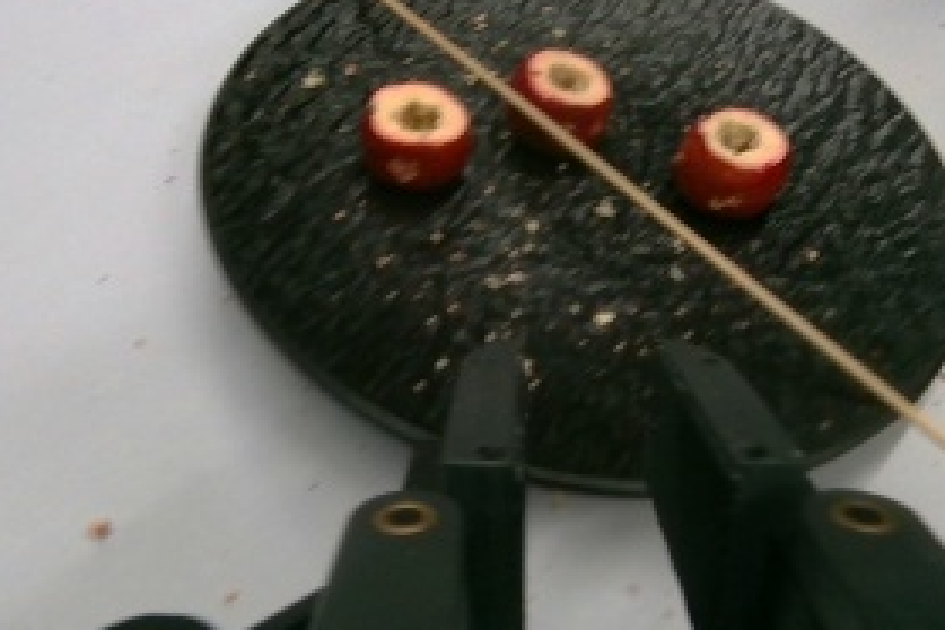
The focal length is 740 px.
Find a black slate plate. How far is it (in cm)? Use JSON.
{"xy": [387, 279], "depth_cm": 18.1}
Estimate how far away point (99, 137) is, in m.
0.216
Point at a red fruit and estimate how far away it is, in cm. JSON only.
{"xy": [418, 120], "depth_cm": 20.2}
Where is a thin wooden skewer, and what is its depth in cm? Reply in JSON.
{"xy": [662, 215], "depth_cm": 20.8}
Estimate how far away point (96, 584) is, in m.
0.148
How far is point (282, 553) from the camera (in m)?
0.155
